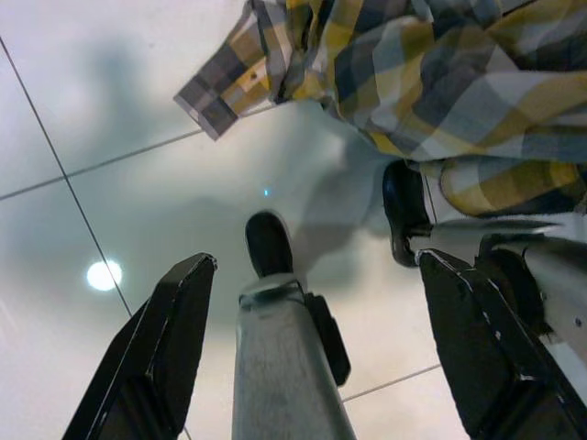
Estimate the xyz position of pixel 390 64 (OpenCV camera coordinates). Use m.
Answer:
(0.093, -0.149, 0.358)

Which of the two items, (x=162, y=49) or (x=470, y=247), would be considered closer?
(x=470, y=247)

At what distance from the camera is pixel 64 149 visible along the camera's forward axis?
578 mm

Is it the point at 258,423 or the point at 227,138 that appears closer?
the point at 258,423

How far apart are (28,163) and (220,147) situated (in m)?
0.299

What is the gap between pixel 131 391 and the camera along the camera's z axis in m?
0.067

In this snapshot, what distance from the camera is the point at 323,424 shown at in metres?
0.178

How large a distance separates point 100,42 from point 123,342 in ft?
2.016

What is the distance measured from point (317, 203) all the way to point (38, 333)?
1.731 ft

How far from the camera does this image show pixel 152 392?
0.229 ft

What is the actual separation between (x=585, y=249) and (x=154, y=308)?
314mm

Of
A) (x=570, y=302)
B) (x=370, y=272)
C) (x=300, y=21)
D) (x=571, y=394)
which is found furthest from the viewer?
(x=370, y=272)

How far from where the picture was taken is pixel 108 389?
0.065 meters

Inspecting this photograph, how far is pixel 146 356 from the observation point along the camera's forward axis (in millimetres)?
70

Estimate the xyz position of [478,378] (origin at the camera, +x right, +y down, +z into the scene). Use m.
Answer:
(0.039, 0.034, 0.078)

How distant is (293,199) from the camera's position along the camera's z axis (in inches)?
24.69

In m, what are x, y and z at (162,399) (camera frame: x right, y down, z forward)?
(-0.026, 0.036, 0.072)

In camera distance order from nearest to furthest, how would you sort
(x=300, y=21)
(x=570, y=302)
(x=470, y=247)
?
(x=570, y=302) < (x=470, y=247) < (x=300, y=21)

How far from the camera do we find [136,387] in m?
0.067

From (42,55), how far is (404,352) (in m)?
0.785

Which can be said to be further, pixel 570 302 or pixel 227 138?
pixel 227 138

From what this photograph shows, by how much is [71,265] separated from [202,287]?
620 millimetres

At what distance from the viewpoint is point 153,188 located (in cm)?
60.2
